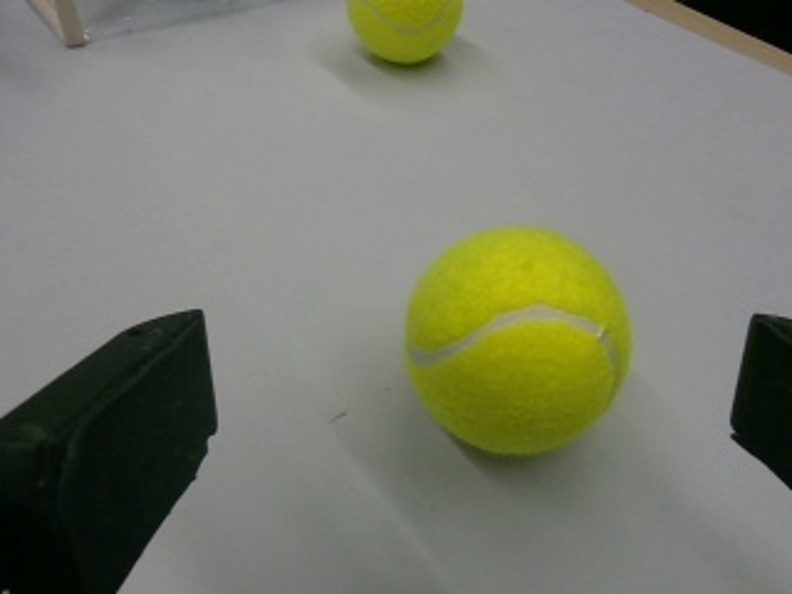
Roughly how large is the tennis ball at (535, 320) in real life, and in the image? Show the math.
Real size ≈ 6.1 cm
Edges: (436, 419), (596, 260)
Apparent size = √((596 − 436)² + (419 − 260)²) = 226 px
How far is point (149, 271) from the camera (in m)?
0.21
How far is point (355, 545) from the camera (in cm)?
15.2
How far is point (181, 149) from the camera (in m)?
0.25
